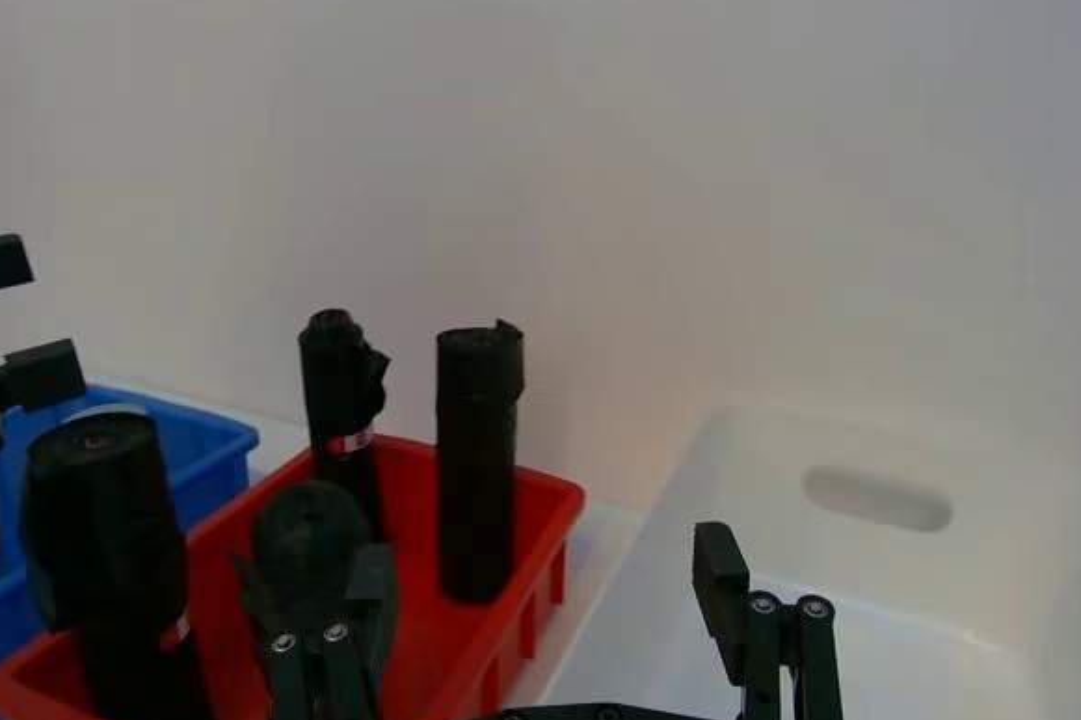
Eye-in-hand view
A grasp on the black cylinder @ (480, 361) requires a jaw opening of about 42 mm.
